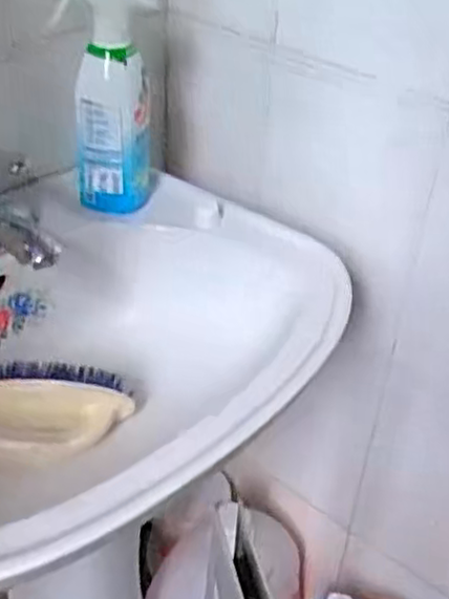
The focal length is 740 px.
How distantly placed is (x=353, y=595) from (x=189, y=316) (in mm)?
479

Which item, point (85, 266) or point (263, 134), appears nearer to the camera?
point (85, 266)

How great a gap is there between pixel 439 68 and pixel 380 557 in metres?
0.631

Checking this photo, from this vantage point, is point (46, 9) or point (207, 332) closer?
point (46, 9)

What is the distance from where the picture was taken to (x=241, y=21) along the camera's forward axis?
2.455 feet

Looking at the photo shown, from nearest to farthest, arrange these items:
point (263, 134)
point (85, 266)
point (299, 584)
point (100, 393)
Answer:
1. point (100, 393)
2. point (85, 266)
3. point (263, 134)
4. point (299, 584)

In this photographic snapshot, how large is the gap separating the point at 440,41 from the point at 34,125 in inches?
15.82

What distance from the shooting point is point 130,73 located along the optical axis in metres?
0.688

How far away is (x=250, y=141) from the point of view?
828 millimetres

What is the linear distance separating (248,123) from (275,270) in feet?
0.654

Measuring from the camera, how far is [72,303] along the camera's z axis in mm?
736

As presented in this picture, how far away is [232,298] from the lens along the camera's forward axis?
0.733 meters

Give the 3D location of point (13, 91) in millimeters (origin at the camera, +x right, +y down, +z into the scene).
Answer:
(-207, -204, 731)

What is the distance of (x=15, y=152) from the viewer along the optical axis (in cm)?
76.4

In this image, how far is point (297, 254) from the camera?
2.317 feet

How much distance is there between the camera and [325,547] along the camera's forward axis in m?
0.991

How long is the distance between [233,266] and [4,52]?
29.7cm

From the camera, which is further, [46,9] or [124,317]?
[124,317]

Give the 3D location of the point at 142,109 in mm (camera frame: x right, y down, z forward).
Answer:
(-80, -184, 716)

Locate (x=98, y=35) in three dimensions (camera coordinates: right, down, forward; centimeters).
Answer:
(-11.7, -24.4, 68.4)

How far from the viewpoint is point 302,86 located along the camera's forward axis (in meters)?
0.745

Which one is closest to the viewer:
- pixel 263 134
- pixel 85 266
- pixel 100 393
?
pixel 100 393

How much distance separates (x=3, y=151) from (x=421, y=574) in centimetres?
72.3
